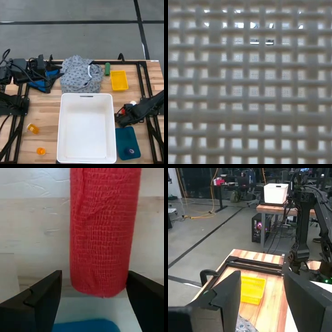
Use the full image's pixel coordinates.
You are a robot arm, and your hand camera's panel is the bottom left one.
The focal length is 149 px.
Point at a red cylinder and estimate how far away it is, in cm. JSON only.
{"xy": [105, 227], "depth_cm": 8.3}
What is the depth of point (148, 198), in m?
0.109
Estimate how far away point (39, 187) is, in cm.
10.9
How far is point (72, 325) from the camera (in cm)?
14.4
